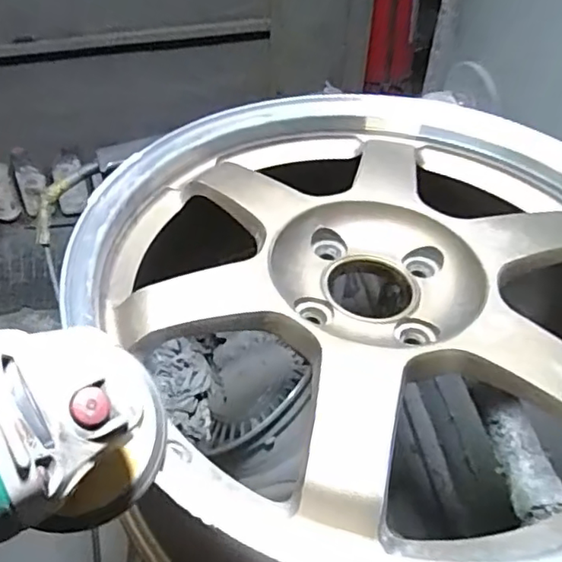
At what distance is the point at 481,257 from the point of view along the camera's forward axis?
0.449 m

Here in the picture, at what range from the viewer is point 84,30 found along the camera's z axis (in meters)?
1.415

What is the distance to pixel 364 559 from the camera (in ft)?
0.953

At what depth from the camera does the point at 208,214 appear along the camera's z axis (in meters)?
0.509

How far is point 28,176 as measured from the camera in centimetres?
157.6

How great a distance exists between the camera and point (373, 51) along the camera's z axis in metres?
1.668

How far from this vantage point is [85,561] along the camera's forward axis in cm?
102.0

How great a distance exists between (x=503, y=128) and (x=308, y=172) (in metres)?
0.172

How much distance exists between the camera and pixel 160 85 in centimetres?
152.0

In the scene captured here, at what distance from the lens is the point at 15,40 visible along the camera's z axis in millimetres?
1375

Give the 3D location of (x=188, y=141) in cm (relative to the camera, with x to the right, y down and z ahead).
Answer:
(-8.7, -12.8, 51.4)

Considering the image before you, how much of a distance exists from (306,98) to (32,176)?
1262 millimetres

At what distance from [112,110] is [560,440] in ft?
4.381

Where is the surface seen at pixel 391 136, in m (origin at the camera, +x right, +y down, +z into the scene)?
(0.096, -0.139, 0.570)

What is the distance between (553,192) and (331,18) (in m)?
1.115

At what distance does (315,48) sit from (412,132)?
104.6 cm

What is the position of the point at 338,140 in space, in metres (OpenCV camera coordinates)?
(0.048, -0.138, 0.574)
